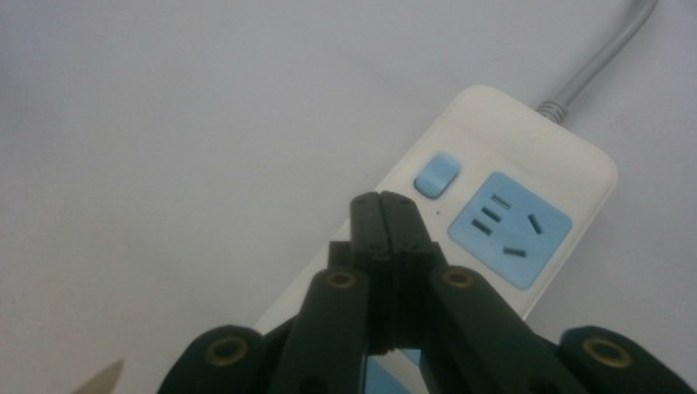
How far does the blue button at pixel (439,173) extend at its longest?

approx. 1.8 cm

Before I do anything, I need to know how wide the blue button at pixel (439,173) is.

approx. 1.1 cm

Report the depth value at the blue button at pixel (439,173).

approx. 14.2 cm

